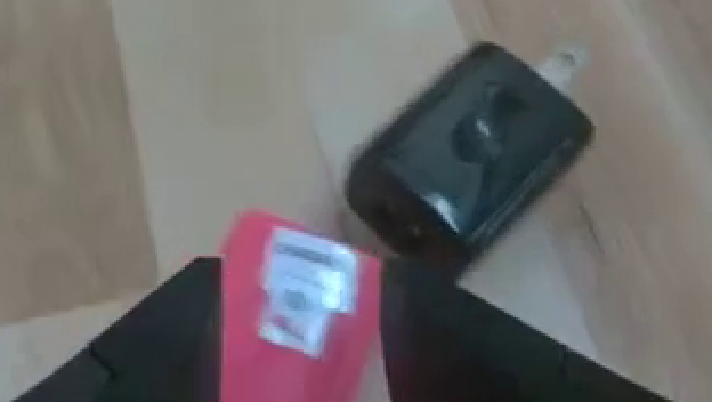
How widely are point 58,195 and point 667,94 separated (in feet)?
0.492

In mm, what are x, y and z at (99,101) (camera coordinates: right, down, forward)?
(-65, -25, 178)

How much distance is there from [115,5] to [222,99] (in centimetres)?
4.1

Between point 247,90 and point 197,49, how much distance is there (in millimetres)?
18

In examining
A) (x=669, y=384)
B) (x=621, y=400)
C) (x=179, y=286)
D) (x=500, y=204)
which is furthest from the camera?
(x=669, y=384)

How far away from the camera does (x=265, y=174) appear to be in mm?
176

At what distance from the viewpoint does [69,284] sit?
161 mm

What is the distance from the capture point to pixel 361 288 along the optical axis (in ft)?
0.434

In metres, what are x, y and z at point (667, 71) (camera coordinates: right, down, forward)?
(0.076, -0.032, 0.196)

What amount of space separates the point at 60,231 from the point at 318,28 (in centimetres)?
8.3

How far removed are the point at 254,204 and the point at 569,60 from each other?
8.8 centimetres

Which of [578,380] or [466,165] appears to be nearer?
[578,380]

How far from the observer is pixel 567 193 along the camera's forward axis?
18.2cm

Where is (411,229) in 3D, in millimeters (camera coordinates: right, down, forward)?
(11, 6, 155)

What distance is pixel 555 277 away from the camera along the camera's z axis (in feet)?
0.571

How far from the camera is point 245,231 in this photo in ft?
0.429

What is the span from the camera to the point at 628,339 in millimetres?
171

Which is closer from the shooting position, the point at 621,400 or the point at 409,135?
the point at 621,400

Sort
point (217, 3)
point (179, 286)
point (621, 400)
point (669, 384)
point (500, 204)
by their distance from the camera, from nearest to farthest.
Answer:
point (621, 400) < point (179, 286) < point (500, 204) < point (669, 384) < point (217, 3)

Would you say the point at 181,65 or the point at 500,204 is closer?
the point at 500,204

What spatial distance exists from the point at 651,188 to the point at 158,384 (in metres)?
0.147

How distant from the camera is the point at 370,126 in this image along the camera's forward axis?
183mm

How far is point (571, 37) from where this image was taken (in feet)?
0.647
